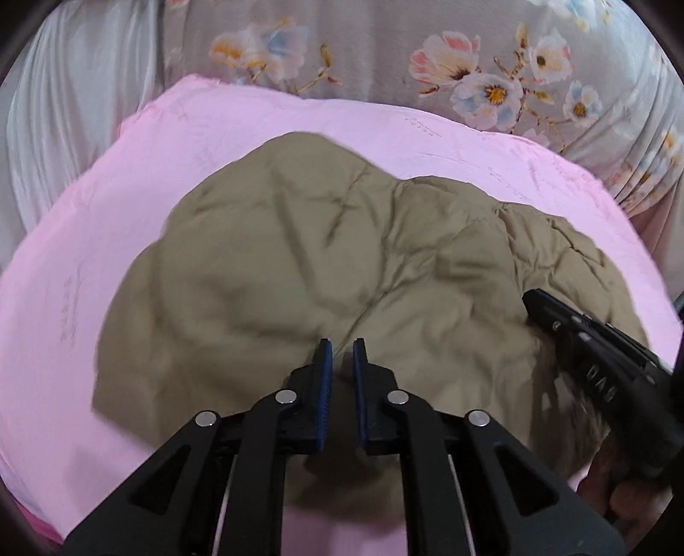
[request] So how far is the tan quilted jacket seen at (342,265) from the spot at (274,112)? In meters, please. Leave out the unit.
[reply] 0.477
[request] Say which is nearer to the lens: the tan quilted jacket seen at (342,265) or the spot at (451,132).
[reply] tan quilted jacket seen at (342,265)
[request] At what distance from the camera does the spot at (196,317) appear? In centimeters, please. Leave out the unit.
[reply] 11.0
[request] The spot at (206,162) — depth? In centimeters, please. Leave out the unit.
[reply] 31.6
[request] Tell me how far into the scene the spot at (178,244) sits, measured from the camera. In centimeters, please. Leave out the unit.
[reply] 12.6
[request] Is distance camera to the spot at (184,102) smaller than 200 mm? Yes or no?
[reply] no
